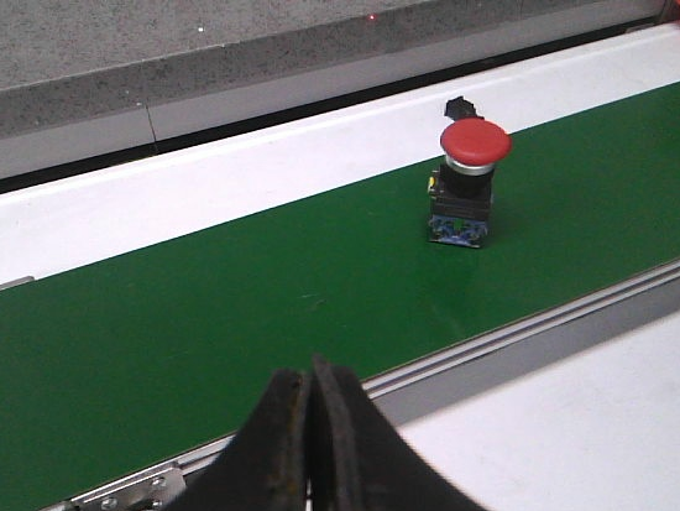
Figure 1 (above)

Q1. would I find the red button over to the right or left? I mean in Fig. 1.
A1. right

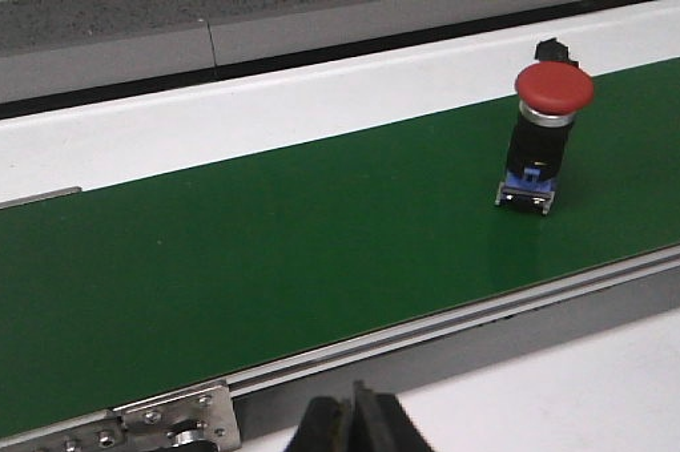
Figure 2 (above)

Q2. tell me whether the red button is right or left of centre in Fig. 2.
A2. right

